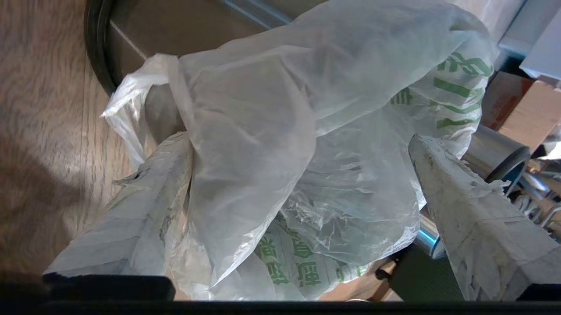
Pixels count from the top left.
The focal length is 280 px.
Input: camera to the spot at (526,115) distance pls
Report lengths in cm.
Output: 90.0 cm.
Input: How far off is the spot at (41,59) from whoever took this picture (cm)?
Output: 28.9 cm.
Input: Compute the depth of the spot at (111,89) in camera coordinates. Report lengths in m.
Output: 0.329 m.
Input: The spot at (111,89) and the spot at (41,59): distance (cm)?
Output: 6.5 cm.
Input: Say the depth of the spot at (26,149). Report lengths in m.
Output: 0.322 m.
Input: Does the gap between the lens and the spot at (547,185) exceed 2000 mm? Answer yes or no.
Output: No.
